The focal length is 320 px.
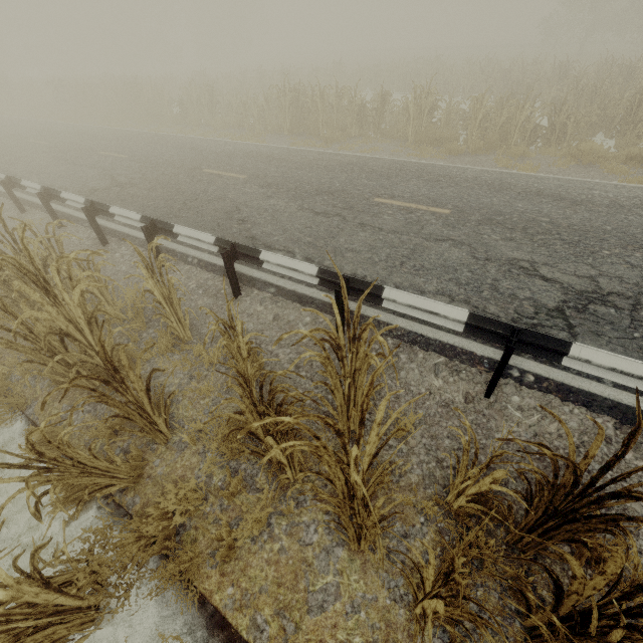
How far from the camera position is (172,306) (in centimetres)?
437

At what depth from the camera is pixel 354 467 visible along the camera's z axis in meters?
2.08

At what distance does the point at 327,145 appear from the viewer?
41.1 ft

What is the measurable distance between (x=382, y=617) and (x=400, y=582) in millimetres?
270

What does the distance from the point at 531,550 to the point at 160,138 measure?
17.6 m

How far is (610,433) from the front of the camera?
3355 mm

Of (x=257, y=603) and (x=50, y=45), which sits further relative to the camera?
(x=50, y=45)

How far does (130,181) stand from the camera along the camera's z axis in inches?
384

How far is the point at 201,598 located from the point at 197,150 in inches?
526

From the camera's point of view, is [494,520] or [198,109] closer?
[494,520]

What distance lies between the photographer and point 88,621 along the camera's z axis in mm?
2625

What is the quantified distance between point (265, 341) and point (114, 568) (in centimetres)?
284

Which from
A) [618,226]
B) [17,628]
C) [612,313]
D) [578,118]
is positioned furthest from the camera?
[578,118]

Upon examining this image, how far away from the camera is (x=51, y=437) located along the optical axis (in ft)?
12.5

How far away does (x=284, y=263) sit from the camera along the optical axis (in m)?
4.68

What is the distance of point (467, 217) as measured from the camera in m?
6.66

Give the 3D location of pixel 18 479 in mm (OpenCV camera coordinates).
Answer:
(-2274, 1188, 2414)

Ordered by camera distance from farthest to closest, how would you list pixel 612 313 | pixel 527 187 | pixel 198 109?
pixel 198 109 > pixel 527 187 > pixel 612 313

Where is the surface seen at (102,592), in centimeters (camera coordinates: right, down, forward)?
(-179, 222, 263)

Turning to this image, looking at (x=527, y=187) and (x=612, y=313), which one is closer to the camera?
(x=612, y=313)
